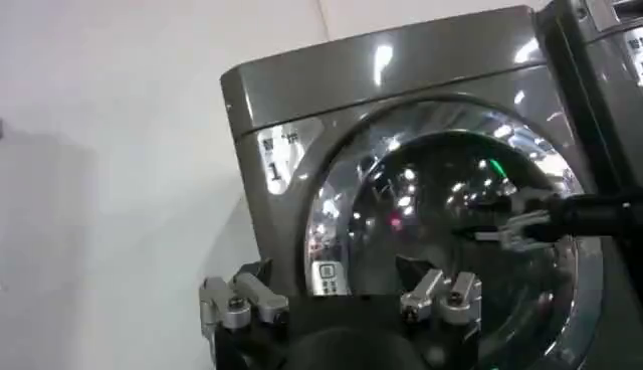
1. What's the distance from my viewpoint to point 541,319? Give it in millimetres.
607 mm
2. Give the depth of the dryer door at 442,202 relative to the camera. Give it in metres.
0.619 m
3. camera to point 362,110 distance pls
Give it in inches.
23.5 in
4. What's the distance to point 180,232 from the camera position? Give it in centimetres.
127.9 cm
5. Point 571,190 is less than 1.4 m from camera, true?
yes
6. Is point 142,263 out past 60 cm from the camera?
yes
